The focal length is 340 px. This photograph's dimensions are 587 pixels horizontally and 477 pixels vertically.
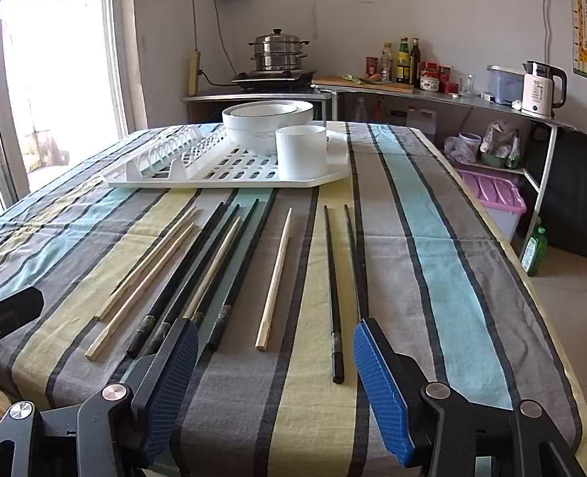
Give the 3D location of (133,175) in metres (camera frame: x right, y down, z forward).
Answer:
(-0.234, -0.093, 0.450)

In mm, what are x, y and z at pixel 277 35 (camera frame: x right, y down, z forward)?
(-61, -951, 1366)

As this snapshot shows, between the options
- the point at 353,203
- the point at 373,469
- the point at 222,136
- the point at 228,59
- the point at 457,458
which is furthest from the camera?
the point at 228,59

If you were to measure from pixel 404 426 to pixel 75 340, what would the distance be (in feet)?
0.762

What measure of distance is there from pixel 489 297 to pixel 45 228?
1.666 ft

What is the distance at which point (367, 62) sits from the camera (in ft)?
5.050

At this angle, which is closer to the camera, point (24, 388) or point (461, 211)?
point (24, 388)

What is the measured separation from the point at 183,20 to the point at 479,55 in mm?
1474

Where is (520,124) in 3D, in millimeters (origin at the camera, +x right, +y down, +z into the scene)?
(1138, -563, 1320)

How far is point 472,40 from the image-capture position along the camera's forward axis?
1303 mm

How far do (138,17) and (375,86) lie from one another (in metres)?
1.032

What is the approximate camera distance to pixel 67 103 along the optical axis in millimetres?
2246

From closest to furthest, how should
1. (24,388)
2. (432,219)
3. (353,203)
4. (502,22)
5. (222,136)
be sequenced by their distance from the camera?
(24,388) → (432,219) → (353,203) → (222,136) → (502,22)

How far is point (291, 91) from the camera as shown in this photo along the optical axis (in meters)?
1.355

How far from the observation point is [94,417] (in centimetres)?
6.0

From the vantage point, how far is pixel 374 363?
0.097 meters

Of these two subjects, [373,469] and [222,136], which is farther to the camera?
[222,136]

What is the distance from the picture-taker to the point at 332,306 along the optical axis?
0.243 m

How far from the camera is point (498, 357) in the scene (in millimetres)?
189

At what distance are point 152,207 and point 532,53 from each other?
187.0 centimetres

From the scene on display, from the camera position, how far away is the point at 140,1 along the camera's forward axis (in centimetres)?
104.6

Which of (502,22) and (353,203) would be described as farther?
(502,22)
